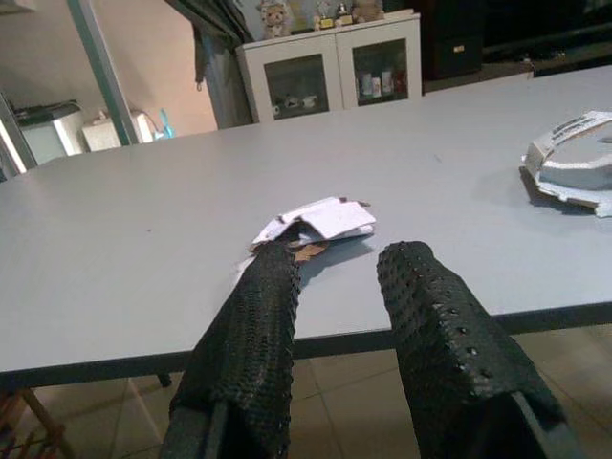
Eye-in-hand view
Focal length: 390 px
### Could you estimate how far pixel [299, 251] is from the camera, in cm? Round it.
28cm

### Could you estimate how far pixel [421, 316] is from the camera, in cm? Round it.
7cm

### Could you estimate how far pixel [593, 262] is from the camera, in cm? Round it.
25cm

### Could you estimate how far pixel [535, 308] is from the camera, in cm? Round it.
22cm

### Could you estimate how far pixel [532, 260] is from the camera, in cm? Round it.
26cm

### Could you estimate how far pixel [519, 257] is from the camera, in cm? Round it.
26cm

